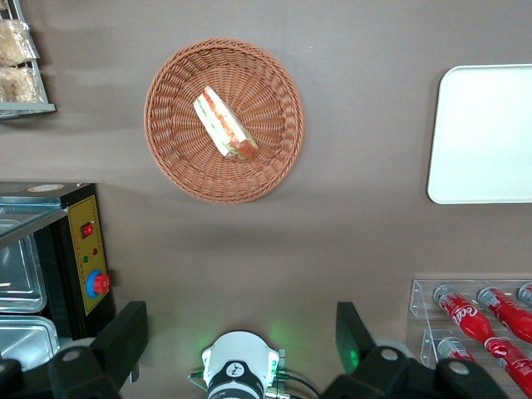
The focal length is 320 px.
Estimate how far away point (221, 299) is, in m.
0.752
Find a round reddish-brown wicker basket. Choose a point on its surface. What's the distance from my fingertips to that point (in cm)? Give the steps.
Where the fingertips would meet: pixel (244, 307), depth ≈ 16.3 cm
Round reddish-brown wicker basket: pixel (179, 158), depth ≈ 64.0 cm
Forward = object depth − fingertip depth = 64.0 − 16.3 = 47.7 cm
Right of the fingertips ≈ -16.5 cm
Down from the fingertips ≈ -14.3 cm
Straight-line distance = √(forward² + right² + down²) = √(47.7² + (-16.5)² + (-14.3)²) = 52.5 cm
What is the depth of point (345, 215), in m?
0.686
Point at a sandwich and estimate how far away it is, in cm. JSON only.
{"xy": [225, 125], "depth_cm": 53.6}
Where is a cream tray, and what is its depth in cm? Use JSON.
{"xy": [487, 133], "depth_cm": 62.6}
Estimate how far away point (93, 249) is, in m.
0.666
